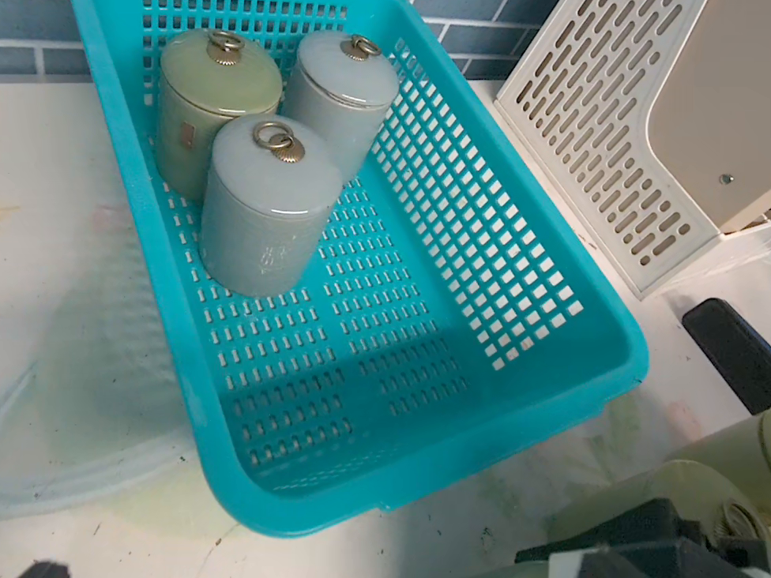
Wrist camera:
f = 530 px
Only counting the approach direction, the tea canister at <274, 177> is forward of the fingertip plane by 23.2 cm.
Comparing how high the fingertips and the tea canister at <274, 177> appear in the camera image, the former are lower.
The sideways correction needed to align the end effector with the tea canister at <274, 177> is 2.9 cm to the left.
